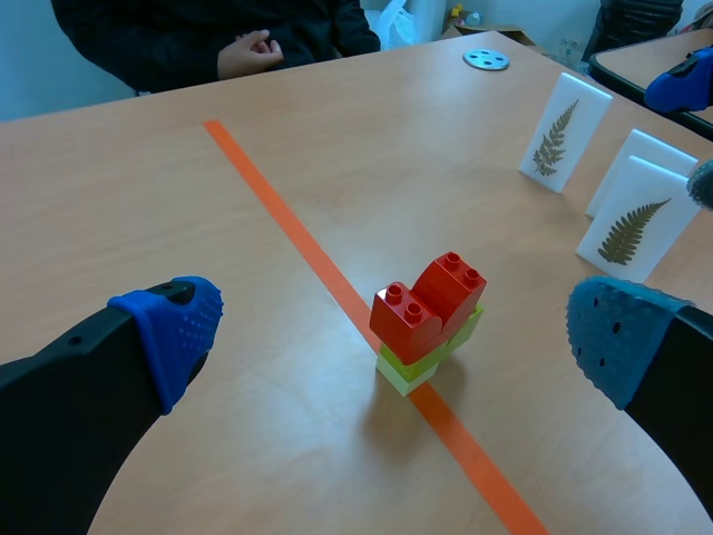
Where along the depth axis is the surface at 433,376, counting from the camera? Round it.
approximately 32 cm
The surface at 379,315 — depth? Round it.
approximately 26 cm
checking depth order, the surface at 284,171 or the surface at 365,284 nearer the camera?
the surface at 365,284
